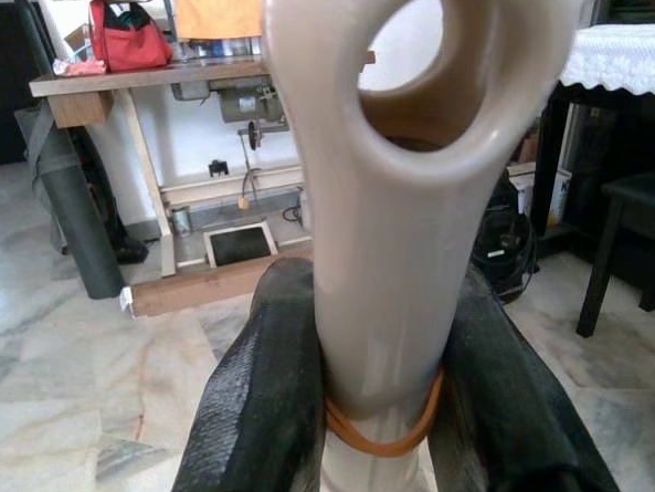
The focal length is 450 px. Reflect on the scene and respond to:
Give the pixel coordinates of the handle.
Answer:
(403,207)

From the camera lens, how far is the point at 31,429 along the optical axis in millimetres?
1053

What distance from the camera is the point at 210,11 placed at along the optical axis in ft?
4.14

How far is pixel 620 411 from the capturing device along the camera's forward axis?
96.4 centimetres

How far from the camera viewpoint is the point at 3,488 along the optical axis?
938mm

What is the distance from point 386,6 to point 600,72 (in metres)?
1.24

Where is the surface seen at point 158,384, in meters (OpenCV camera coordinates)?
(-0.429, 0.350, 1.144)

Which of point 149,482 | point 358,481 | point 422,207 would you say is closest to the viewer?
point 422,207

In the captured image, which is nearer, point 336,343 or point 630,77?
point 336,343

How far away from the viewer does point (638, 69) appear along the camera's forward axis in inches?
38.05

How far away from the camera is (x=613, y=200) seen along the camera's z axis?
1.01m

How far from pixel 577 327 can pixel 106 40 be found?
1.49 meters

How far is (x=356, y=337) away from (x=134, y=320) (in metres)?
1.46

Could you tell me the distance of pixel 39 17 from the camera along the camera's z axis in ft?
4.49

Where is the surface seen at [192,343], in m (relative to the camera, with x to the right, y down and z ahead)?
(-0.378, 0.273, 1.268)

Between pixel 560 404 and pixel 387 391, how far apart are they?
2.3 centimetres

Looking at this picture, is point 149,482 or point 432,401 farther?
point 149,482

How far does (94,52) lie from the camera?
1.24 metres
